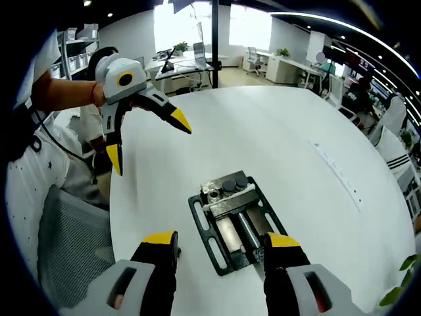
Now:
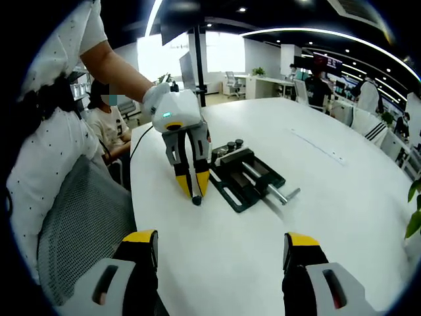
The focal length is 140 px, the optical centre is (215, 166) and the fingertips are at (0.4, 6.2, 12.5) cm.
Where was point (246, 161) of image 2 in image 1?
[245, 211]
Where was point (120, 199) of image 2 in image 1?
[98, 222]
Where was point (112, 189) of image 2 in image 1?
[88, 214]
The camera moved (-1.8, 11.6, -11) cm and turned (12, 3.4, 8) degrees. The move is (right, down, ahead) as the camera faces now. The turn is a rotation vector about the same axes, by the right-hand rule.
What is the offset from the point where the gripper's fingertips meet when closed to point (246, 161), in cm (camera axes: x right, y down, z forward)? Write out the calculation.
In image 1: (245, 211)
Lens distortion: small
Without the rotation = (245, 211) rotated by (-12, -3.4, -8) degrees = (247, 241)
Shift in y = 241 − 161 = 80 px
Pixels from centre = 241 − 166 = 75 px
Depth = (focal length × move down − pixels from centre × move ahead) / shift = (140 × 11.6 − 75 × (-11)) / 80 = (1624 − (-825)) / 80 = 2449 / 80 = 30.6 cm
Right of the camera = (x − centre x) × depth / focal length = (246 − 215) × 30.6 / 140 = 6.8 cm
Down from the camera = (y − centre y) × depth / focal length = (161 − 166) × 30.6 / 140 = -1.1 cm
Offset = (right, down, depth) − fingertips = (6.8, -1.1, 30.6) − (0.4, 6.2, 12.5) = (6.4, -7.3, 18.1) cm
If I closed now, would that point be between the fingertips? no
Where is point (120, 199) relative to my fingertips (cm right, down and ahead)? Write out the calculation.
In image 1: (98, 222)
Lens distortion: too large to triangulate
Estimated depth ≈ 25.6 cm
Right of the camera ≈ -21.5 cm
Down from the camera ≈ 7.6 cm
Offset = (right, down, depth) − fingertips = (-21.5, 7.6, 25.6) − (0.4, 6.2, 12.5) = (-21.9, 1.4, 13.1) cm
If I closed now, would that point be between the fingertips? no
